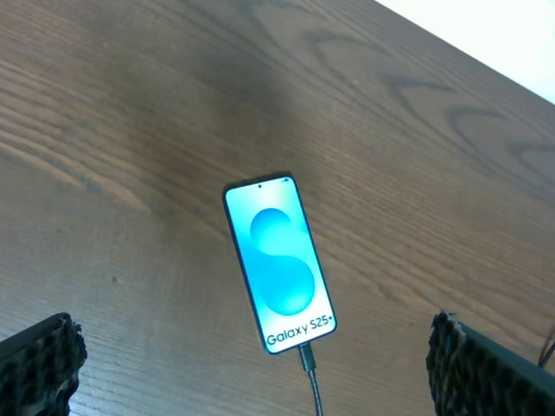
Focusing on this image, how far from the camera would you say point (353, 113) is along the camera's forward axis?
42.8cm

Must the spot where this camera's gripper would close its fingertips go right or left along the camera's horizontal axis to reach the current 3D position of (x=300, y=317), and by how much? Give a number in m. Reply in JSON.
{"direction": "right", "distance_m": 0.026}

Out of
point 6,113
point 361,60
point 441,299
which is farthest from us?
point 361,60

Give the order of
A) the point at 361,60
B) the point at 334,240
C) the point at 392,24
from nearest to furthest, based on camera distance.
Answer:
the point at 334,240
the point at 361,60
the point at 392,24

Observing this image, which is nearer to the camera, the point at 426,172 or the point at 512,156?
the point at 426,172

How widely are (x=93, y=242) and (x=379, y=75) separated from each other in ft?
1.192

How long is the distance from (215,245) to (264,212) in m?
0.056

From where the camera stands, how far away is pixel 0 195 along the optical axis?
0.950 ft

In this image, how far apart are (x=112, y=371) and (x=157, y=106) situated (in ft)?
0.771

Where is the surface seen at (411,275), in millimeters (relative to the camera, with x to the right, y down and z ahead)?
(143, 73, 412)

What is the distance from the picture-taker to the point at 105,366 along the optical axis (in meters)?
0.293

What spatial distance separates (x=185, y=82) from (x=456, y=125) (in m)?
0.336

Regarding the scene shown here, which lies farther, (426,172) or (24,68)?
(426,172)

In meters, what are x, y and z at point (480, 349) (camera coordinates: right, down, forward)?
(0.044, 0.031, 0.083)

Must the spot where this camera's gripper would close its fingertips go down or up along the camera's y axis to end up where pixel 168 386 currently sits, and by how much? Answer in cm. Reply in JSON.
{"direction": "down", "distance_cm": 11.5}

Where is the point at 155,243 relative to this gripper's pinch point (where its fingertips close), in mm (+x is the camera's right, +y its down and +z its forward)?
(-102, -3, 230)

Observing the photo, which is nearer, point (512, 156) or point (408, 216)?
point (408, 216)

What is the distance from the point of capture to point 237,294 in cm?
34.2

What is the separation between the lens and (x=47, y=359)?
8.2 centimetres

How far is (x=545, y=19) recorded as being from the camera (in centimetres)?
44.1

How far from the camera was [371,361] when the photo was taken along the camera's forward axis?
37.6cm

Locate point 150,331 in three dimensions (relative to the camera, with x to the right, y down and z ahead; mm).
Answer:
(-107, 104, 310)

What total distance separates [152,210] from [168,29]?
185 mm

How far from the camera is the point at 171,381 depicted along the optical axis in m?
0.309

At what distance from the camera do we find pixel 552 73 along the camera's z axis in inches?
20.01

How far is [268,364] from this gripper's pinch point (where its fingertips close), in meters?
0.267

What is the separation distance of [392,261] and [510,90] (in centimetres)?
32.0
